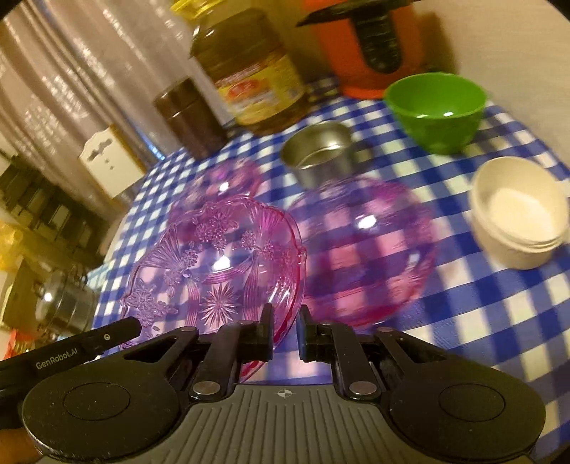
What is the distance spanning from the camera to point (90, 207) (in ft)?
6.065

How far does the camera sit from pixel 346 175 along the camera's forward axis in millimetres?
350

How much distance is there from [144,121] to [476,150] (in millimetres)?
1732

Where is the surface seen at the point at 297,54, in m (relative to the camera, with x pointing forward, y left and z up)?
(0.539, -0.033, 0.478)

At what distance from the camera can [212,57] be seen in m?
0.390

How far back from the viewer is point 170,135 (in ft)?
4.941

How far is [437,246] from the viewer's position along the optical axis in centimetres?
24.4

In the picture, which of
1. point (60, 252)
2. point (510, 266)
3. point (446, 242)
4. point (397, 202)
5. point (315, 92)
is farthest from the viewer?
point (60, 252)

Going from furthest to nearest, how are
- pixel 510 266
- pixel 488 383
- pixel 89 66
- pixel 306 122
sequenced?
pixel 89 66
pixel 306 122
pixel 510 266
pixel 488 383

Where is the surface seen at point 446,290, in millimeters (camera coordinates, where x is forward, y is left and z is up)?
(216, -153, -41)

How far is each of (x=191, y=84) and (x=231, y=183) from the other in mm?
269

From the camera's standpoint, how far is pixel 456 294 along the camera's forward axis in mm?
209

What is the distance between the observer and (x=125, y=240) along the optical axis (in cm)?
54.2

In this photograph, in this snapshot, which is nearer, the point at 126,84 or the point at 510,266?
the point at 510,266

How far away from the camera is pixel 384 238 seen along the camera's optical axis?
0.277 meters

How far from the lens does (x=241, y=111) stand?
0.489 m

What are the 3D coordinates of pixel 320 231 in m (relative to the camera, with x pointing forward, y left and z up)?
(0.320, -0.044, 0.019)

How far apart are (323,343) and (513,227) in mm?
267

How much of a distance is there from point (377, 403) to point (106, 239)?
2.406 m

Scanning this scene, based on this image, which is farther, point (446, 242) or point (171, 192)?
point (171, 192)

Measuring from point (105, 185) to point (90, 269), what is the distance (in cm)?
81.7

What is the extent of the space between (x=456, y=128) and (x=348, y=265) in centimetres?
21.6

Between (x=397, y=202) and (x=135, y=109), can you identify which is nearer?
(x=397, y=202)
